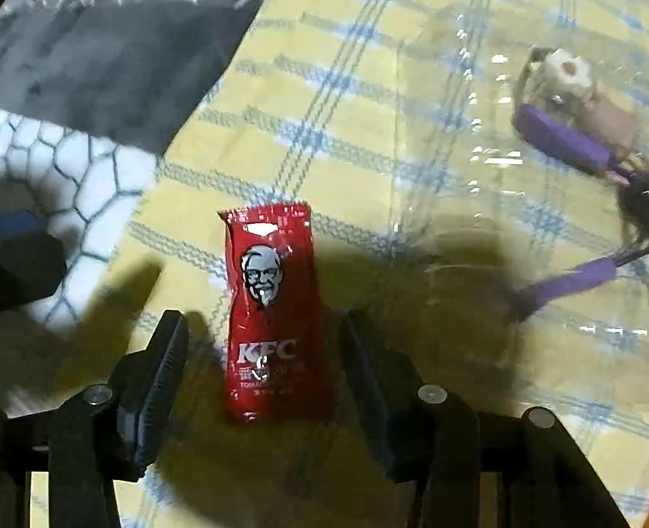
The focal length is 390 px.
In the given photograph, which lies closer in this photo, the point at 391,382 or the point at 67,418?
the point at 67,418

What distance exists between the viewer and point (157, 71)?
0.533ft

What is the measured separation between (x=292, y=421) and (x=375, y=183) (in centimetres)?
8.6

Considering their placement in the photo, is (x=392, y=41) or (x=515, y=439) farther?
(x=392, y=41)

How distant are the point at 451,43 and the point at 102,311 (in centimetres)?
18.7

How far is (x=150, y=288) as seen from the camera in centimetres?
13.7

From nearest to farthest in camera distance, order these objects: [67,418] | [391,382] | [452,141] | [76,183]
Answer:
[67,418]
[391,382]
[452,141]
[76,183]

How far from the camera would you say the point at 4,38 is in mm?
204

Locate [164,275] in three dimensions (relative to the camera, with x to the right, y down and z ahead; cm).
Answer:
(-6.0, 0.5, 13.7)

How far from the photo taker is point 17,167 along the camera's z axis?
0.539 ft

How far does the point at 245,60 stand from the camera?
15.4 cm

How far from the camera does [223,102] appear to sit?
0.15 meters

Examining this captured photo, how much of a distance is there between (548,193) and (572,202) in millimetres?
11

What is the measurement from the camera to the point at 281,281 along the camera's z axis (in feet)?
0.41

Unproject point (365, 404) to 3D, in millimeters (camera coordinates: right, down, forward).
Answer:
(11, 35, 92)

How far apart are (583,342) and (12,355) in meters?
0.24

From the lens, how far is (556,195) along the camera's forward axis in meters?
0.12

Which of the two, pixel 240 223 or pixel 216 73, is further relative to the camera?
pixel 216 73

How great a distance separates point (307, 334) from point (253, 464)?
0.05 meters

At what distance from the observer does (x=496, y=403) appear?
0.12 meters

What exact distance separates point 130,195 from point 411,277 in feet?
0.39

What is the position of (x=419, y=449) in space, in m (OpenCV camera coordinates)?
(0.021, 0.039, 0.073)

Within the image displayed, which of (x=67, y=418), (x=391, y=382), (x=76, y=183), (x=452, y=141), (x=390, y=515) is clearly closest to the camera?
(x=67, y=418)
